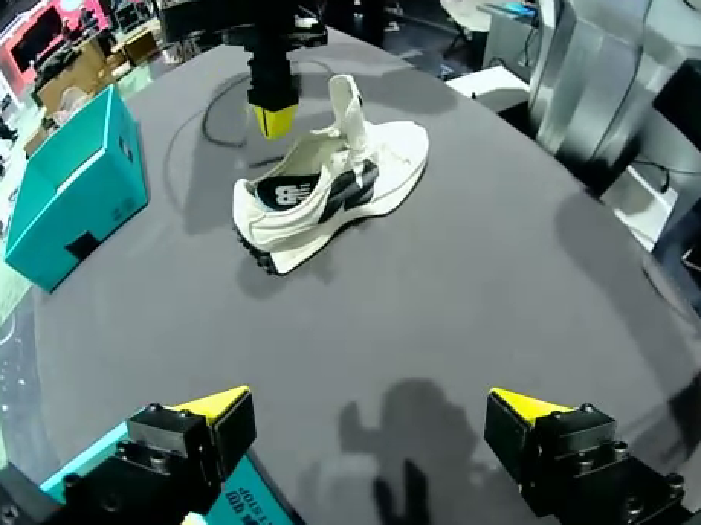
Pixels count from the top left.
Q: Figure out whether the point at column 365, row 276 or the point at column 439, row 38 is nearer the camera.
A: The point at column 365, row 276
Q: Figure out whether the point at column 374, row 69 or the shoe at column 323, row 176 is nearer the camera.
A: The shoe at column 323, row 176
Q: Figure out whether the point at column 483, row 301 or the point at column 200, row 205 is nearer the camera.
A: The point at column 483, row 301
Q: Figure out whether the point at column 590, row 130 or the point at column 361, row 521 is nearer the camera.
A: The point at column 361, row 521
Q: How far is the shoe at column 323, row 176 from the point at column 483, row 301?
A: 9.0 inches
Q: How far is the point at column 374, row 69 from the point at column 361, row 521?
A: 30.6 inches
